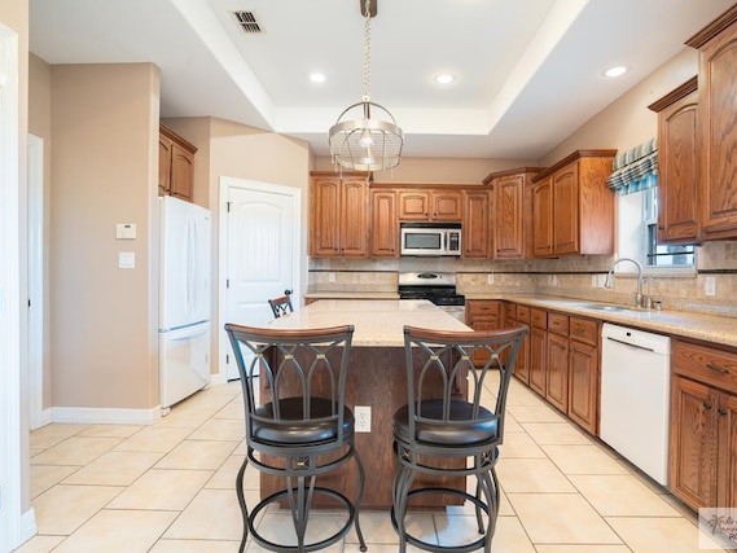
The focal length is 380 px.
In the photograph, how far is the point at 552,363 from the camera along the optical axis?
312cm

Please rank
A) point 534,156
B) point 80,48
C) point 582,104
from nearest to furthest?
point 80,48, point 582,104, point 534,156

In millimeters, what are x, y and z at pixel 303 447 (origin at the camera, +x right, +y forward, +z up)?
(-220, 1319, -587)

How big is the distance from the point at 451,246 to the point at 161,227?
3.16m

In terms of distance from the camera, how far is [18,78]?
5.29 ft

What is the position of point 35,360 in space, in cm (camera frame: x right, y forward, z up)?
(-237, 281, -60)

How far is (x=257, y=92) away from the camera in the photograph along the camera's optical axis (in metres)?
3.61

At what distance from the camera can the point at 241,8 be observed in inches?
103

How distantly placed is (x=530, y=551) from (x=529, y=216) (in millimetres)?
3610

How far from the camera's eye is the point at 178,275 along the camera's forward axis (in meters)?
3.13

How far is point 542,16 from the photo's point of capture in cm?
257

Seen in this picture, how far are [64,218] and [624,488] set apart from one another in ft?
13.1

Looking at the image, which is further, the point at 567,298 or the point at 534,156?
the point at 534,156

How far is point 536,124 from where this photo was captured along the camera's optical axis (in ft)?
12.7

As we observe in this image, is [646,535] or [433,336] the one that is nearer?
[433,336]

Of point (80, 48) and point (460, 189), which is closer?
point (80, 48)

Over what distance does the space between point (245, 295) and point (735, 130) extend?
3878 mm

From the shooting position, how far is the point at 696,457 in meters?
1.68

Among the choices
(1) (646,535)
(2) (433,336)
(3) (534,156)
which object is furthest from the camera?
(3) (534,156)

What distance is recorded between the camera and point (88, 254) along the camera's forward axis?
2.87 meters

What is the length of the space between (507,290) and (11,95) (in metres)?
4.83

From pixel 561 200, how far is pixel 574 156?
44cm

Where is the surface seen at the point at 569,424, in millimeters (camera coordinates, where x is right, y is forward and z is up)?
(1533, 2852, -1123)
